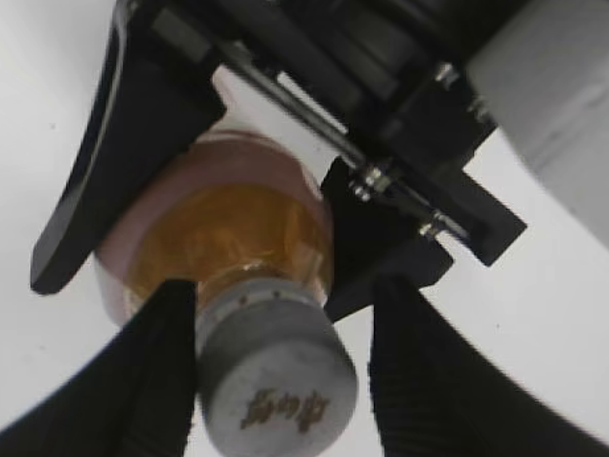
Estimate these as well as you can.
(1) What's the z-distance of the cap located at (275, 390) from the camera? Answer in meters.
Solution: 0.114m.
(2) What's the length of the vector from the cap located at (275, 390) to the spot at (510, 333)? Answer in meters.
Solution: 0.346m.
(3) checking depth order, the spot at (279, 371) or the spot at (362, 221) nearer the camera?
Solution: The spot at (279, 371).
(4) Would you say the spot at (264, 251) or the spot at (426, 318) is farther from the camera?
Solution: The spot at (264, 251).
